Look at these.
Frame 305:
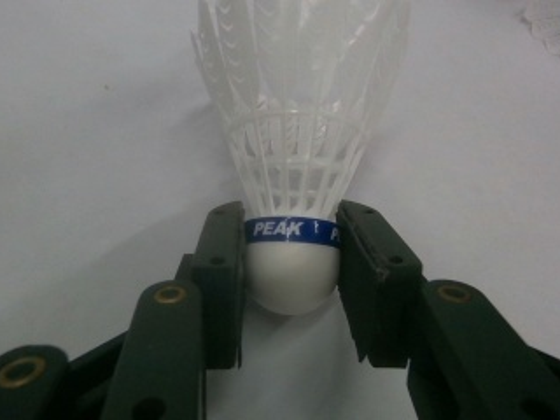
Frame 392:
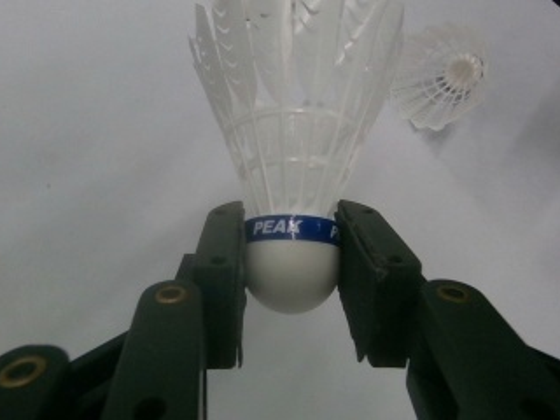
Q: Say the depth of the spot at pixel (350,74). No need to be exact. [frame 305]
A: 8 centimetres.
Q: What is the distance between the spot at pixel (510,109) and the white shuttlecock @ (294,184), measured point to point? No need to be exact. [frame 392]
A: 30 centimetres.
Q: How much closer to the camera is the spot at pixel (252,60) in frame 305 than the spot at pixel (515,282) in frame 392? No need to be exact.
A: 16 centimetres.
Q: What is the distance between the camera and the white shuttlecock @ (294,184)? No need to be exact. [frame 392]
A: 8 centimetres.
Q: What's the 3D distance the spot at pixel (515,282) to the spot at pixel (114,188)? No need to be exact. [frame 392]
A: 24 centimetres.
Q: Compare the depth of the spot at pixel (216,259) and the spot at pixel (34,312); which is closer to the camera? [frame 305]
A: The spot at pixel (216,259).
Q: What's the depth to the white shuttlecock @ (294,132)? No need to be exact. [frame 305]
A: 8 centimetres.
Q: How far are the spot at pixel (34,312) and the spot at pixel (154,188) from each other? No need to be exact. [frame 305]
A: 5 centimetres.
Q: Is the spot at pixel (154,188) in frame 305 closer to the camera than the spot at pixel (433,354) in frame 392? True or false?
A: False.
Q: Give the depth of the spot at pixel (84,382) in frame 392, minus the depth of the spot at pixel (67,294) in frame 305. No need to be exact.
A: -4 centimetres.
